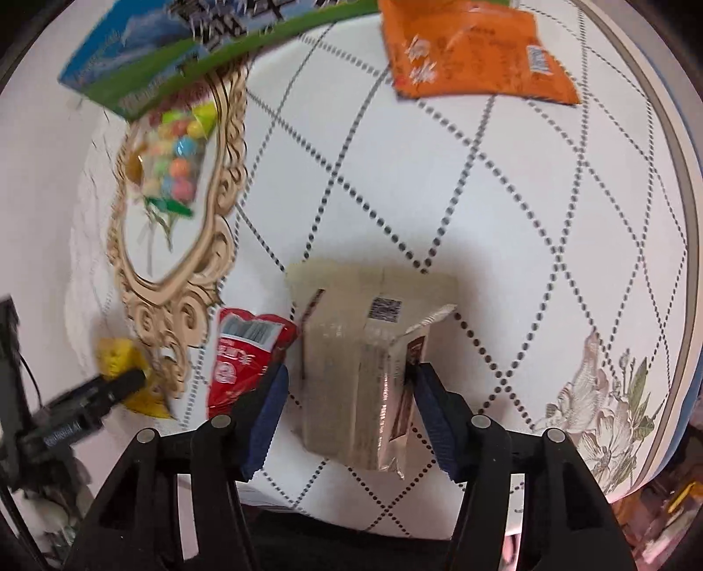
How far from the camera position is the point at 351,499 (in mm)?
145

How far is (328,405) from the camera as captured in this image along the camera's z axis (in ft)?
0.390

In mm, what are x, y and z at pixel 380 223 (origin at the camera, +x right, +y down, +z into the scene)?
(15, -35, 128)

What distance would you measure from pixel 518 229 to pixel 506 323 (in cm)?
4.4

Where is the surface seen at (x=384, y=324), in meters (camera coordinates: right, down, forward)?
(0.014, 0.012, 0.111)

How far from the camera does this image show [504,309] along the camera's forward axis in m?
0.111

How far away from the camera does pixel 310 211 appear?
140mm

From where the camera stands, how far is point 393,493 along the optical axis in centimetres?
13.7

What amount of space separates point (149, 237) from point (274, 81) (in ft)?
0.563

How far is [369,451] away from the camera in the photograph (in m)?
0.115

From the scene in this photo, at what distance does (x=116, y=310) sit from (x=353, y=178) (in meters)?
0.283

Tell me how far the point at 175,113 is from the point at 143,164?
0.062 m

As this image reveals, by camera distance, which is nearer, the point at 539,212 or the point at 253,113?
the point at 539,212

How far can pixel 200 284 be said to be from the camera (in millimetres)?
176

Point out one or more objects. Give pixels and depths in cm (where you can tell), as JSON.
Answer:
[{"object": "orange packet", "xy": [479, 48]}, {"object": "beige foil packet", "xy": [352, 352], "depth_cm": 11.0}, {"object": "red packet", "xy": [246, 352], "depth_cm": 12.5}, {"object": "blue-green milk carton", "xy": [145, 62]}]

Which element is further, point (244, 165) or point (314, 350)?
point (244, 165)

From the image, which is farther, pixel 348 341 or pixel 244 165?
pixel 244 165

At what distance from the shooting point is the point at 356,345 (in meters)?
0.109
